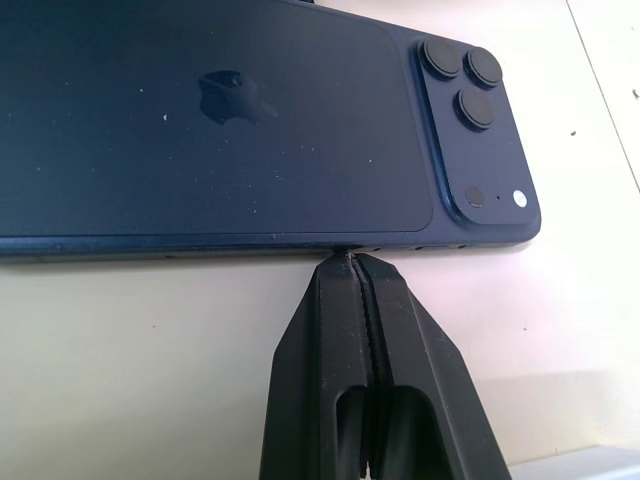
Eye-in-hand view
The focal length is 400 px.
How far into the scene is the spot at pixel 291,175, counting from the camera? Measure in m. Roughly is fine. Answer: 0.09
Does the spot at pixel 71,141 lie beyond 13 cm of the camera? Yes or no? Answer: no
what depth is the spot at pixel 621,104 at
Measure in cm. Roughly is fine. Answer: 19
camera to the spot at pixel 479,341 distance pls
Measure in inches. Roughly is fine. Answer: 4
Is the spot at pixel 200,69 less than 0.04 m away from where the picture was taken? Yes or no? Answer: no
